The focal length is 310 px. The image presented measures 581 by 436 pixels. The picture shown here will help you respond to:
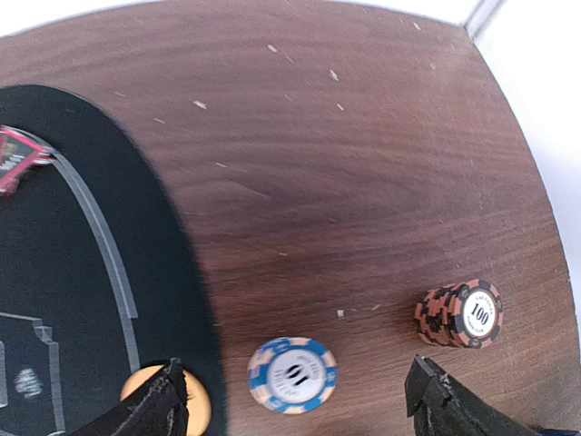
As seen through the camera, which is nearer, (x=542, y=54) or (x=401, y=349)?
(x=401, y=349)

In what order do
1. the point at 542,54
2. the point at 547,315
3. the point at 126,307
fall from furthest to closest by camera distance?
the point at 542,54
the point at 547,315
the point at 126,307

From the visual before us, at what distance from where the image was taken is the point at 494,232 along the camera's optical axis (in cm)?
21.6

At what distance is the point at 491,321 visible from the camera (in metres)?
0.146

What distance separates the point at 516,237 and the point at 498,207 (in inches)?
1.22

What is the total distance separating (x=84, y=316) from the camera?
147 millimetres

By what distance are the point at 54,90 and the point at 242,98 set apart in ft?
0.556

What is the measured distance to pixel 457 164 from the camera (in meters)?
0.231

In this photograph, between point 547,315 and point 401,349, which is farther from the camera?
point 547,315

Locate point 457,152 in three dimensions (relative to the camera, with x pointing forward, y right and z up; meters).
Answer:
(0.236, 0.139, 0.054)

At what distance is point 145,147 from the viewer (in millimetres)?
191

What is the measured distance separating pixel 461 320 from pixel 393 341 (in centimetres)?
4.8

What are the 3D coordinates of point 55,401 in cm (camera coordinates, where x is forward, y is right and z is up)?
(12.4, -14.6, -11.3)

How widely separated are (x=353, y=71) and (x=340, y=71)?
0.040 ft

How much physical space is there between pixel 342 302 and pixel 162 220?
0.119 meters

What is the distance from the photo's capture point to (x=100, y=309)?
0.493ft

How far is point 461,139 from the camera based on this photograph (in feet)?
0.794

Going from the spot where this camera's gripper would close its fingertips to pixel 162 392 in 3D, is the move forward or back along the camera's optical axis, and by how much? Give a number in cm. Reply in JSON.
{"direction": "back", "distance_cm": 1.9}

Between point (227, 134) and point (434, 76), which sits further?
point (434, 76)

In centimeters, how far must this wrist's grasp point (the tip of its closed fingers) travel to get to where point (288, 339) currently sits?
5.4

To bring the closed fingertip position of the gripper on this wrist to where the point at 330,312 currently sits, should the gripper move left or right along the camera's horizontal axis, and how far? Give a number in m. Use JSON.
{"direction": "right", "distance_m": 0.020}

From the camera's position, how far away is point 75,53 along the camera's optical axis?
21.2cm

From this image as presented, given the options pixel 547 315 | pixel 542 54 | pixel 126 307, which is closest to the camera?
pixel 126 307

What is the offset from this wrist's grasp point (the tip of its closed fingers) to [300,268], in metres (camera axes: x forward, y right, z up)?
(0.089, 0.001, 0.023)

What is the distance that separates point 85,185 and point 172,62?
0.404 feet

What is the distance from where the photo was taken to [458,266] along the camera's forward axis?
0.655ft

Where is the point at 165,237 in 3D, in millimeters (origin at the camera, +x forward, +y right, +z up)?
(172, -77, -13)
